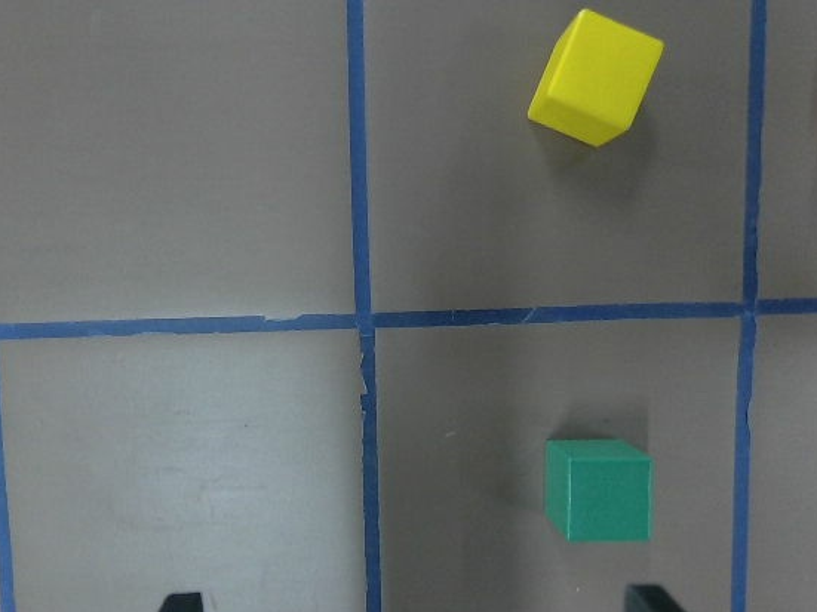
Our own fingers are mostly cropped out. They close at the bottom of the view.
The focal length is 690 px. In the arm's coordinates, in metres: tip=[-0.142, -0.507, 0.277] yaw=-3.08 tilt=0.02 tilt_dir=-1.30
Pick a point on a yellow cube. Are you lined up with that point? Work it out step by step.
Yellow cube: at (596, 77)
Spot straight below the gripper: (376, 408)
Error right in the image ≈ 0.118 m
Error up in the image ≈ 0.188 m
Image right, in the arm's axes = (cos(yaw), sin(yaw)) = (cos(-3.08), sin(-3.08)) = (-0.998, -0.062)
Image up, in the arm's axes = (-sin(yaw), cos(yaw)) = (0.062, -0.998)
Move = error right × image right + error up × image up = 0.118 × (-0.998, -0.062) + 0.188 × (0.062, -0.998) = (-0.106, -0.195) m
Target = tip + move = (-0.142, -0.507) + (-0.106, -0.195) = (-0.248, -0.702) m
Distance to move = √((-0.106)² + (-0.195)²) = 0.222 m
Lined up (within 0.02 m)? 0.222 ≥ 0.02, so no
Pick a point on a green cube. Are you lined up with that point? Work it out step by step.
Green cube: at (596, 477)
Spot straight below the gripper: (376, 408)
Error right in the image ≈ 0.125 m
Error up in the image ≈ -0.033 m
Image right, in the arm's axes = (cos(yaw), sin(yaw)) = (cos(-3.08), sin(-3.08)) = (-0.998, -0.062)
Image up, in the arm's axes = (-sin(yaw), cos(yaw)) = (0.062, -0.998)
Move = error right × image right + error up × image up = 0.125 × (-0.998, -0.062) + (-0.033) × (0.062, -0.998) = (-0.127, 0.025) m
Target = tip + move = (-0.142, -0.507) + (-0.127, 0.025) = (-0.269, -0.482) m
Distance to move = √((-0.127)² + 0.025²) = 0.129 m
Lined up (within 0.02 m)? 0.129 ≥ 0.02, so no
